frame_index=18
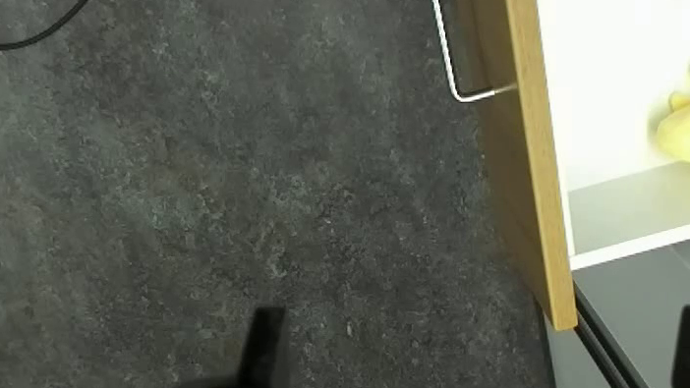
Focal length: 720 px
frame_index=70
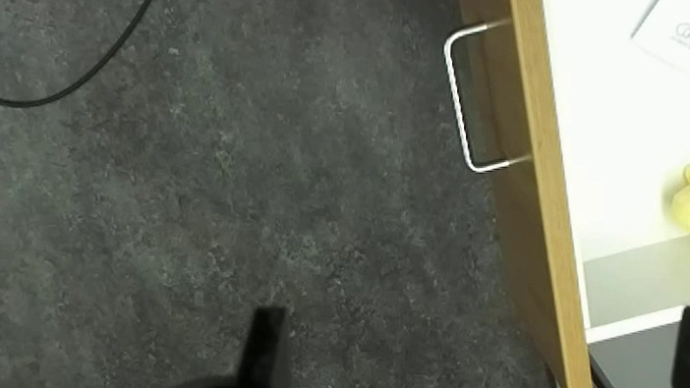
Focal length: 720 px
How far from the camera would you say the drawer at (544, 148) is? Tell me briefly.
Looks like 0.45 m.

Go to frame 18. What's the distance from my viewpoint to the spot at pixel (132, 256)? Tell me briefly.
Depth: 1.52 m.

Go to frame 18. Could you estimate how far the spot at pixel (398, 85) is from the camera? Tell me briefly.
About 1.39 m.

